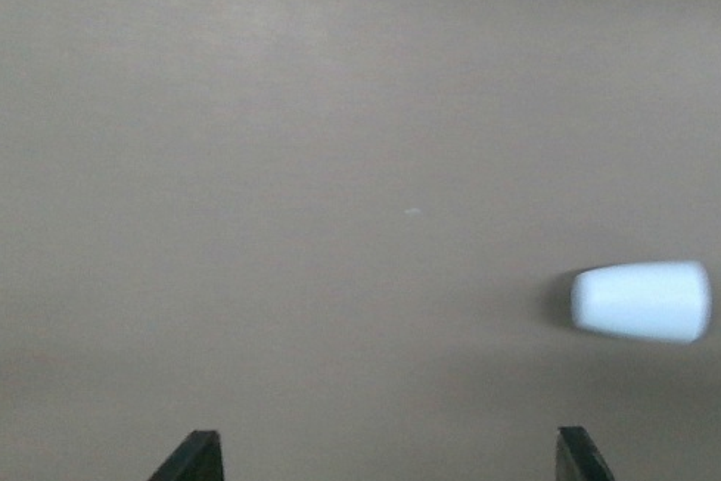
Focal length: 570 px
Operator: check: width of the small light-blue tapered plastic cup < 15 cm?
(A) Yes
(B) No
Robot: A
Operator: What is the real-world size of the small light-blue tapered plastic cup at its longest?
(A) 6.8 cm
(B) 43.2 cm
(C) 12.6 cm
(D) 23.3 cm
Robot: C
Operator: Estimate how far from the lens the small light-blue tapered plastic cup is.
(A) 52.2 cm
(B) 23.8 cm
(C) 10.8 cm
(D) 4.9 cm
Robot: A
